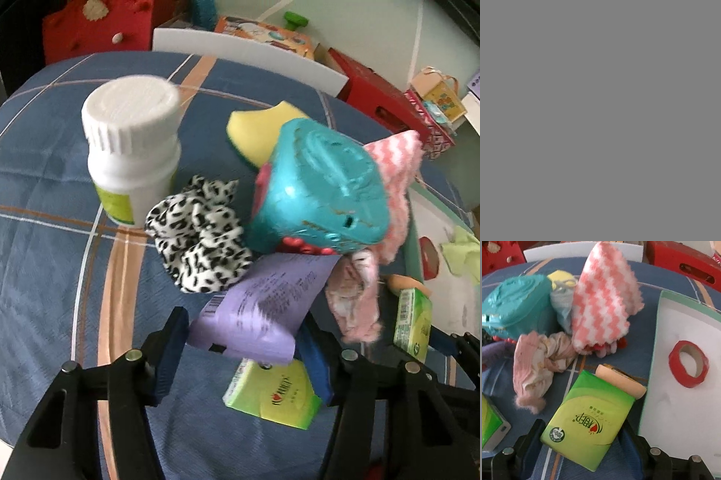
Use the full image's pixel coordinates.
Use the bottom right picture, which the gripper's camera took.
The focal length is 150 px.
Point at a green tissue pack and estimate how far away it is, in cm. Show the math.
Location: (589, 420)
Opposite edges: (560, 404), (616, 437)
Size in the image = √((616 − 560)² + (437 − 404)²) = 65 px
Real size ≈ 4.6 cm
Distance from the camera = focal length × real size ÷ size in the image = 150 × 4.6 ÷ 65 = 10.6 cm
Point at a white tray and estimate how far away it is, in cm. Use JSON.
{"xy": [699, 406], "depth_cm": 13.1}
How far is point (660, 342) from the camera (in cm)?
16.8
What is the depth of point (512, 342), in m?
0.150
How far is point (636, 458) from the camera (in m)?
0.075
